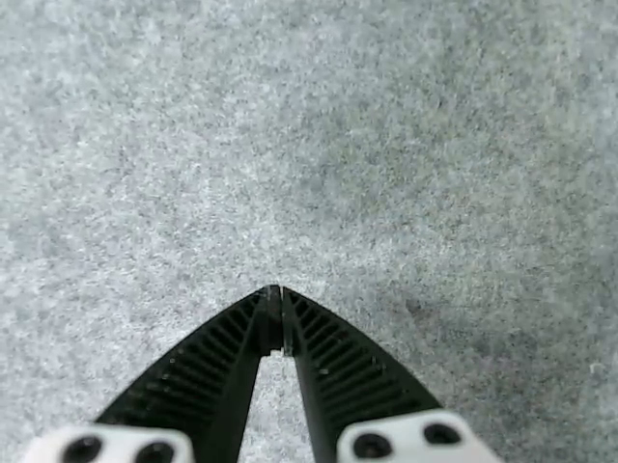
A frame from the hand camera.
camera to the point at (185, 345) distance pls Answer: Approximately 101mm
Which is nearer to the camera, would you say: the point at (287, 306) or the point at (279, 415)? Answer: The point at (287, 306)
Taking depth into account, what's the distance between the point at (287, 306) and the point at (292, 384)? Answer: Approximately 55mm
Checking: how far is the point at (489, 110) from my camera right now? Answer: Approximately 144mm
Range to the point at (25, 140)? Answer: Approximately 155mm
